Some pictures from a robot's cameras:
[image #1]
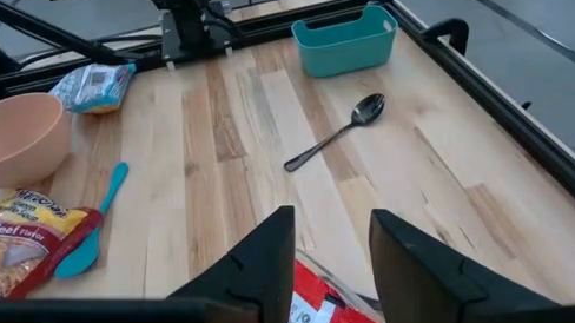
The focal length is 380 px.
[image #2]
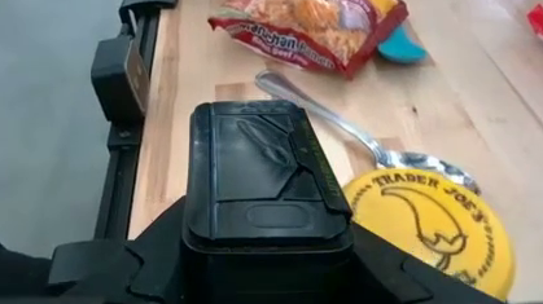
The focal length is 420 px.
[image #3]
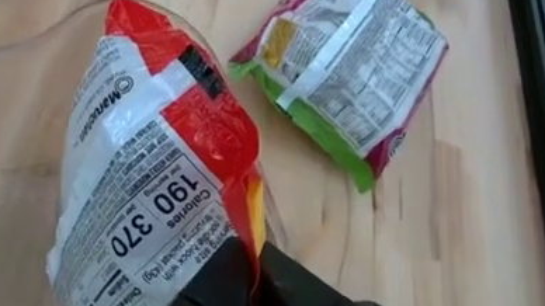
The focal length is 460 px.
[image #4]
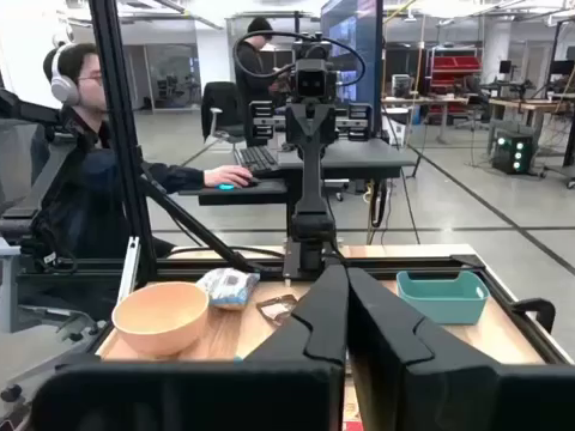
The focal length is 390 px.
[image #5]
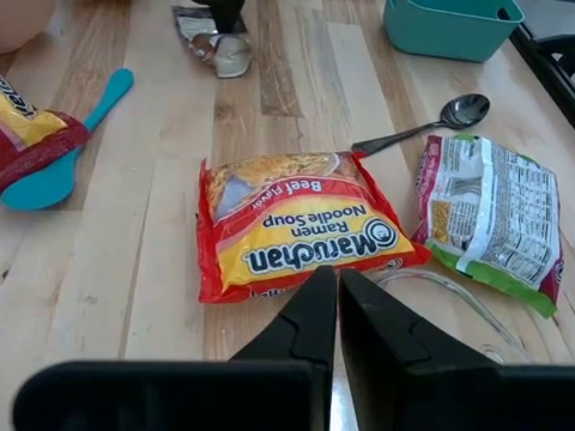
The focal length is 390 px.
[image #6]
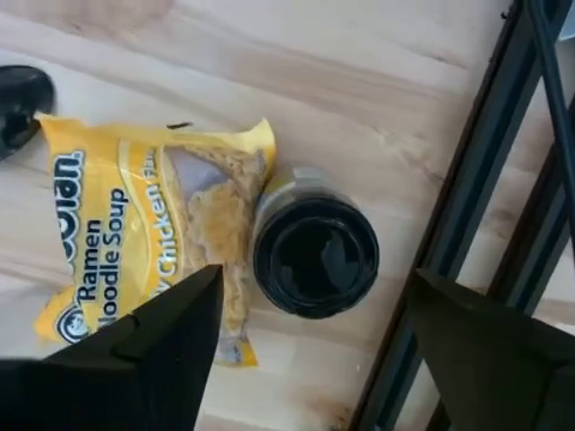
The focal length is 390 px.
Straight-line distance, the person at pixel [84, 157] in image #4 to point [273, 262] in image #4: 19.8 in.
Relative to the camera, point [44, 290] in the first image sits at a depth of 15.7 in.
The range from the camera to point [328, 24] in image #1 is 27.2 in.
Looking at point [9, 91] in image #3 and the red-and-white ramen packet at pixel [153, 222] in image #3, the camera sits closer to the red-and-white ramen packet at pixel [153, 222] in image #3.
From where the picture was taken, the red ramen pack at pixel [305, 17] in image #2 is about 12.8 in away.
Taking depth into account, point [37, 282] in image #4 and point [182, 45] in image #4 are 198.4 in apart.
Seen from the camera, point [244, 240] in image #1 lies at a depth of 3.2 in.
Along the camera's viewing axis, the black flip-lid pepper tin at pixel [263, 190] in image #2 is 3.2 in out.
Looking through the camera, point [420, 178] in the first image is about 17.1 in away.
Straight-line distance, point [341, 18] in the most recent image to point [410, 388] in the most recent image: 9.1 in.
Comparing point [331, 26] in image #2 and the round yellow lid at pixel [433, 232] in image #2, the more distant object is point [331, 26] in image #2.
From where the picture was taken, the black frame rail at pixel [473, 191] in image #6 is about 8.8 in away.
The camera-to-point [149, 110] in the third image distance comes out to 4.3 in.
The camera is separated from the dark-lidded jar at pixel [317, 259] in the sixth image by 5.4 in.
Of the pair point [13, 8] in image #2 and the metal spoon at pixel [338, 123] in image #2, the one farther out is point [13, 8] in image #2.
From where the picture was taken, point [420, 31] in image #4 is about 199.3 in away.
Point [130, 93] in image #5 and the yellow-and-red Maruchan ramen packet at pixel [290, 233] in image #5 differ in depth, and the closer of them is the yellow-and-red Maruchan ramen packet at pixel [290, 233] in image #5.
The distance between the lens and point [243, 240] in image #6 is 8.0 in.
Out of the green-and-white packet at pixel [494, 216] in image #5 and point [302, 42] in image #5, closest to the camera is the green-and-white packet at pixel [494, 216] in image #5.
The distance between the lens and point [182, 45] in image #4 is 205.9 in.
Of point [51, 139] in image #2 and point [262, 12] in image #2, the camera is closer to point [262, 12] in image #2.
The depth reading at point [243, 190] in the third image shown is 4.2 in.
